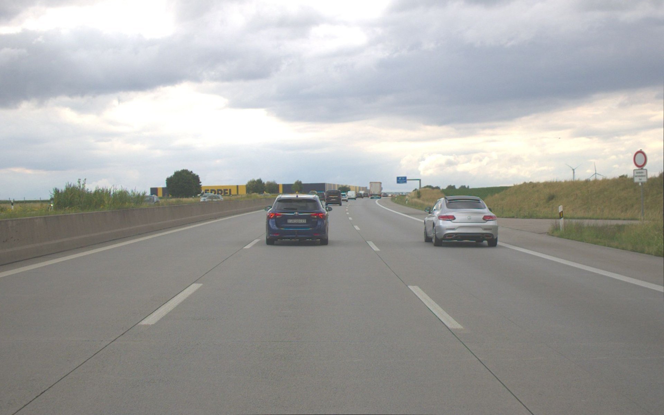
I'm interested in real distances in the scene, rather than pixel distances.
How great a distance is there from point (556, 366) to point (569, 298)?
700 centimetres

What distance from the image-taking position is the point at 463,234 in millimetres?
31141

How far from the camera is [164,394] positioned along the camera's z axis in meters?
8.98

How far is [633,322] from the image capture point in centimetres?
1425

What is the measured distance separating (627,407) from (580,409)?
363 millimetres

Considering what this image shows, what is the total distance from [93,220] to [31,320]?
61.9 ft

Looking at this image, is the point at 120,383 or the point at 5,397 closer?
the point at 5,397

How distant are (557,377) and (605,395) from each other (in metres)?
1.01

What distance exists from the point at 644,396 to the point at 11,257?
57.1 ft

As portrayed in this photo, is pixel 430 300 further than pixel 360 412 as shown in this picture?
Yes

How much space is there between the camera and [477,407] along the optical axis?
28.1 ft

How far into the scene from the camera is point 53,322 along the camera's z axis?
13.8 metres

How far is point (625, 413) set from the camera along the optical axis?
8.33 m

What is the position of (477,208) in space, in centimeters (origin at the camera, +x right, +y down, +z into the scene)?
(392, 12, 3158)

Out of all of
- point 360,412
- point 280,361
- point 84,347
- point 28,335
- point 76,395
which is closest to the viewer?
point 360,412

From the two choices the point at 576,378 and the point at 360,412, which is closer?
the point at 360,412

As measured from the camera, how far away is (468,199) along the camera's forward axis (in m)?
31.9

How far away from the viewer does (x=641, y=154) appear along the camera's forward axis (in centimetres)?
5048

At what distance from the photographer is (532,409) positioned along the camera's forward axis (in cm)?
843

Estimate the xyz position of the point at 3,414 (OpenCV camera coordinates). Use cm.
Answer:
(-225, 145, 818)

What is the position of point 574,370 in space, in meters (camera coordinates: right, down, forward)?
(2.13, 1.45, 10.29)

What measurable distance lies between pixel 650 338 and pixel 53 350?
20.3 feet

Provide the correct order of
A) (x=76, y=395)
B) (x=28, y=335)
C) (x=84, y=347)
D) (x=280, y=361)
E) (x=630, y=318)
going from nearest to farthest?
(x=76, y=395) → (x=280, y=361) → (x=84, y=347) → (x=28, y=335) → (x=630, y=318)
